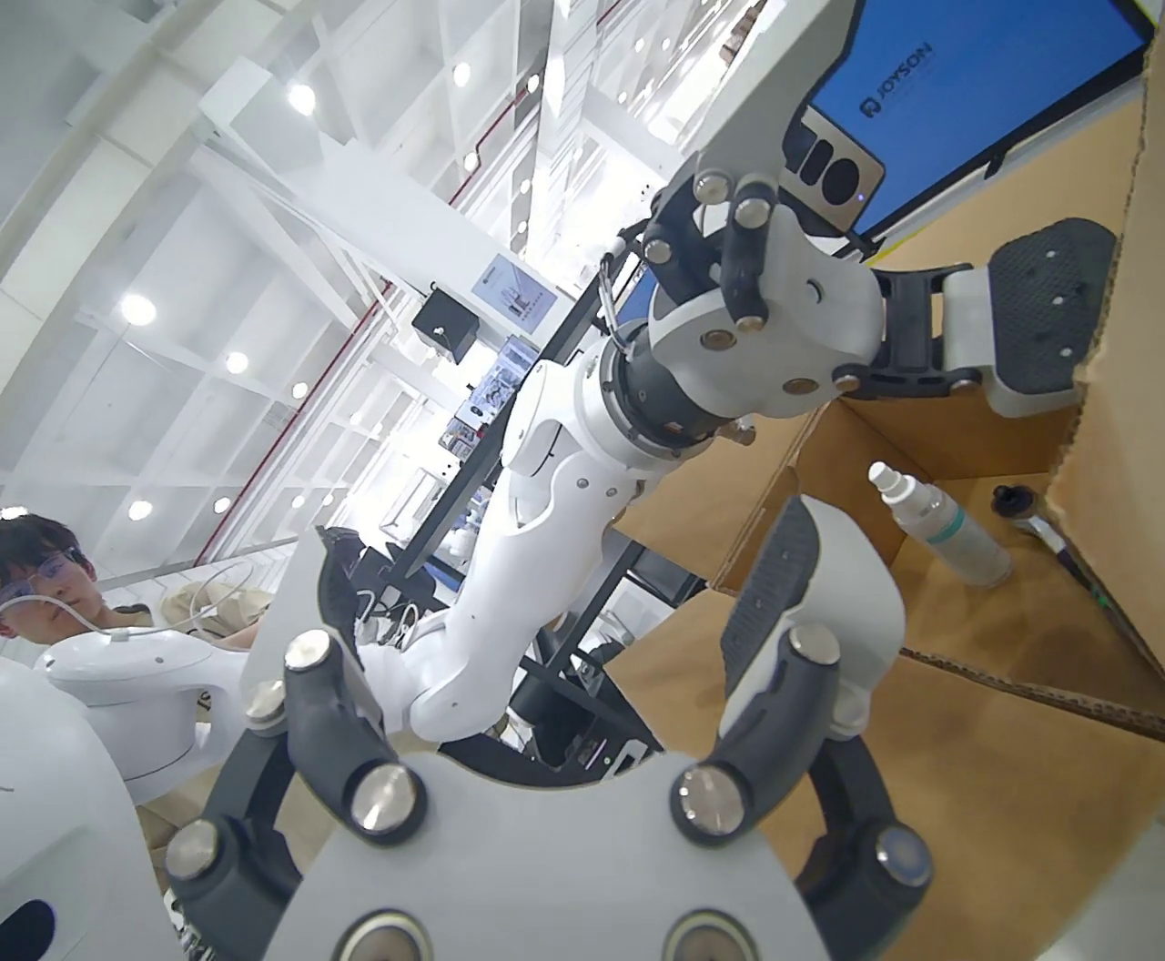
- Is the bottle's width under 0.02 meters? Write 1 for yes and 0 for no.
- 0
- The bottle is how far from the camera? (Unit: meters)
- 0.313 meters
